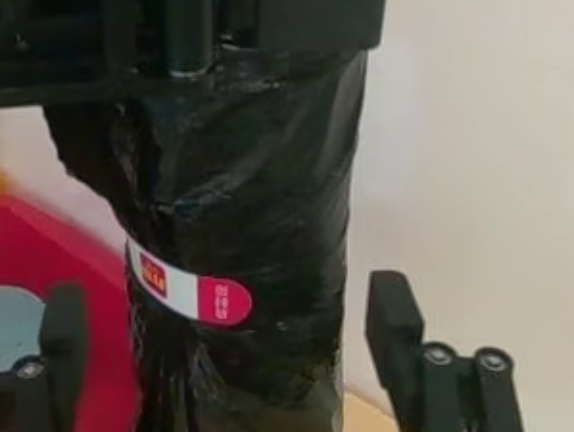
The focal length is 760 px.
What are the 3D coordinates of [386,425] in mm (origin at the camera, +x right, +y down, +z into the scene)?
(41, 89, 343)

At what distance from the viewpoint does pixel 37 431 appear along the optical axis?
119 millimetres

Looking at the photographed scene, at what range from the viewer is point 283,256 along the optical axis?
0.403 ft

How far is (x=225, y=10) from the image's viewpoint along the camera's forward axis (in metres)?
0.092

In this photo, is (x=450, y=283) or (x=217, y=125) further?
(x=450, y=283)

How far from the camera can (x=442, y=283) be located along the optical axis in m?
0.310

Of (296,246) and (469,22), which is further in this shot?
(469,22)

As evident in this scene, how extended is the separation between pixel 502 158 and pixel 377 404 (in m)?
0.132

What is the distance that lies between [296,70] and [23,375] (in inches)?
2.81

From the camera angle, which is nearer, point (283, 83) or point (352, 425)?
point (283, 83)

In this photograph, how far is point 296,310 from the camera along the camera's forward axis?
131 millimetres

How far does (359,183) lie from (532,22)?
0.306 feet

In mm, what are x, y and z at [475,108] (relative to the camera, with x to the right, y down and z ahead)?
(64, -38, 269)

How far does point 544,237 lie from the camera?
0.279 meters

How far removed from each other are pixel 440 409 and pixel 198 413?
44 mm

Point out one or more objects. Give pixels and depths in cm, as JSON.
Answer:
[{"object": "garbage bag", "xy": [235, 156], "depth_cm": 10.8}]

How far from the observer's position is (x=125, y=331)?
1.278 feet

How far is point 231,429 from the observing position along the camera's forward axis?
0.144 meters
